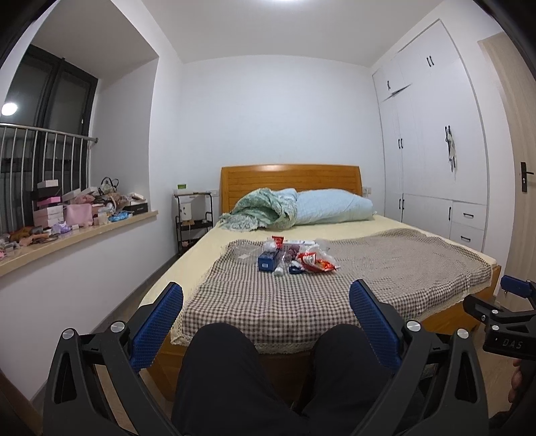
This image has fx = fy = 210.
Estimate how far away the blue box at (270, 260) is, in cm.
82.1
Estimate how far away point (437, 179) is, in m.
1.46
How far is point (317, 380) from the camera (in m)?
0.31
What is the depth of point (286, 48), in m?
1.95
